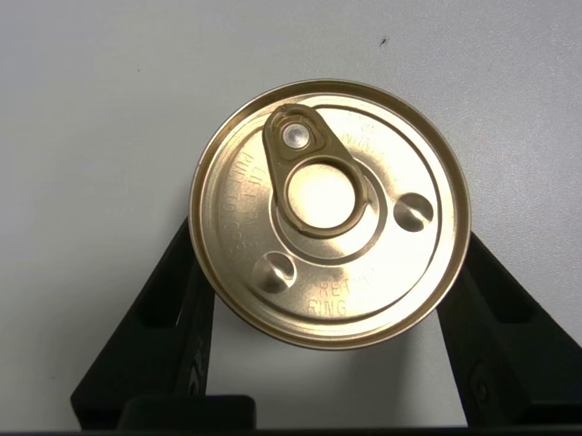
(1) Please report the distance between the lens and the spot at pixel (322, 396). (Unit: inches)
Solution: 5.0 inches
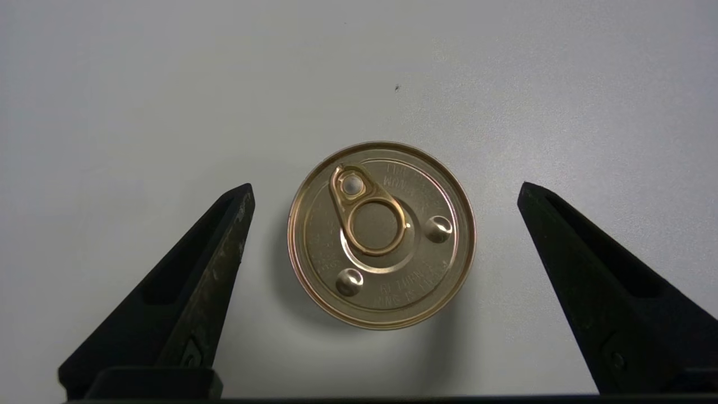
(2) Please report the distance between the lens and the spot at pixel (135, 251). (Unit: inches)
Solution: 6.6 inches
